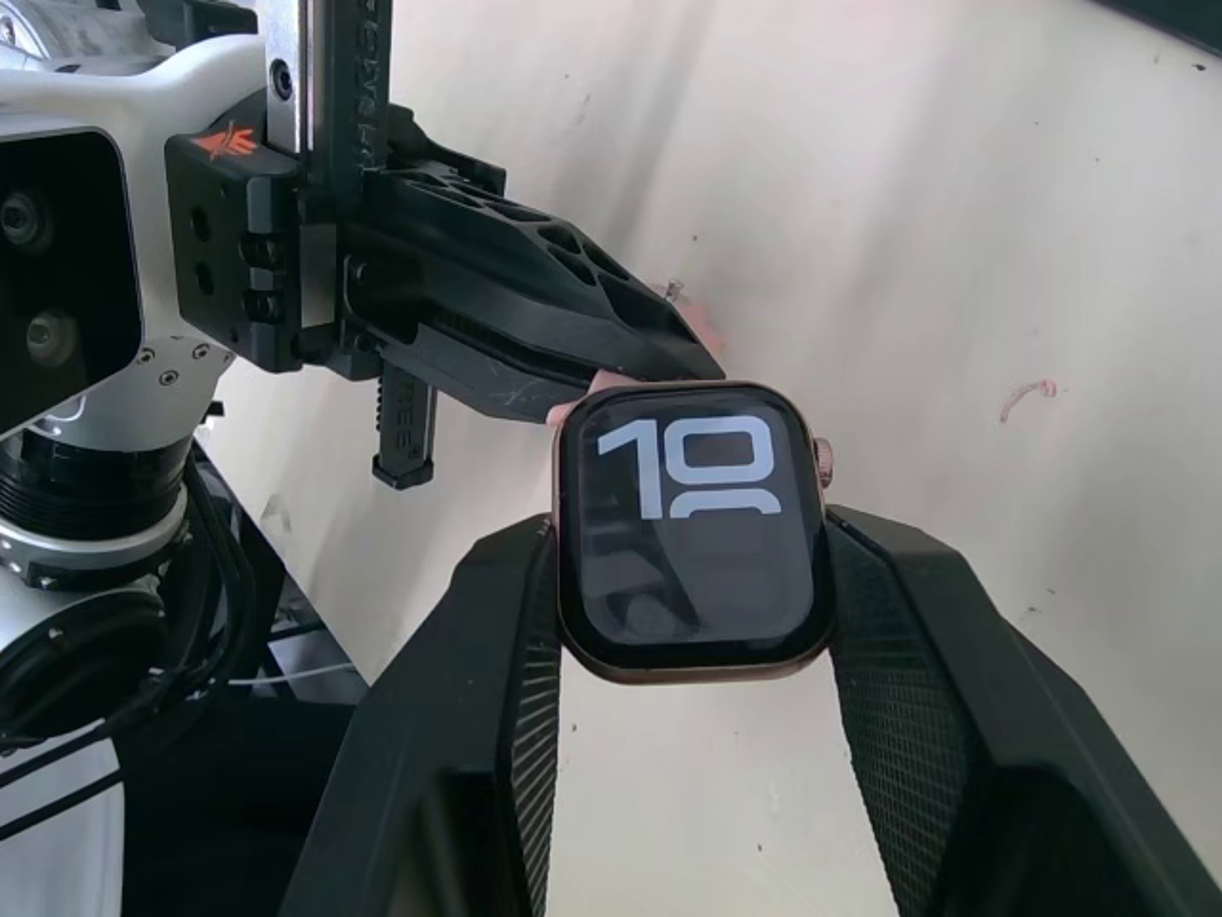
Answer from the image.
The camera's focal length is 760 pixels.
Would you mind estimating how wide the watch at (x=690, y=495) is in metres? 0.034m.
